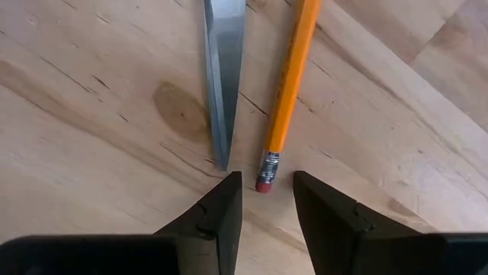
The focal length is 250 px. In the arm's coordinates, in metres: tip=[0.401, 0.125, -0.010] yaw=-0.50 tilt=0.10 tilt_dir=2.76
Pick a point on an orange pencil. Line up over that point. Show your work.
Orange pencil: at (310, 14)
Where the gripper would land: (272, 181)
Offset right in the picture: about 0.009 m
Offset up in the picture: about 0.065 m
Picture right, in the arm's axes = (cos(yaw), sin(yaw)) = (cos(-0.50), sin(-0.50)) = (0.878, -0.479)
Picture up, in the arm's axes = (-sin(yaw), cos(yaw)) = (0.479, 0.878)
Move = offset right * picture right + offset up * picture up = 0.009 * (0.878, -0.479) + 0.065 * (0.479, 0.878) = (0.039, 0.053) m
Target = tip + move = (0.401, 0.125) + (0.039, 0.053) = (0.440, 0.178) m
Length of the move = sqrt(0.039^2 + 0.053^2) = 0.066 m
Lined up already (within 0.02 m)? 0.066 >= 0.02, so no
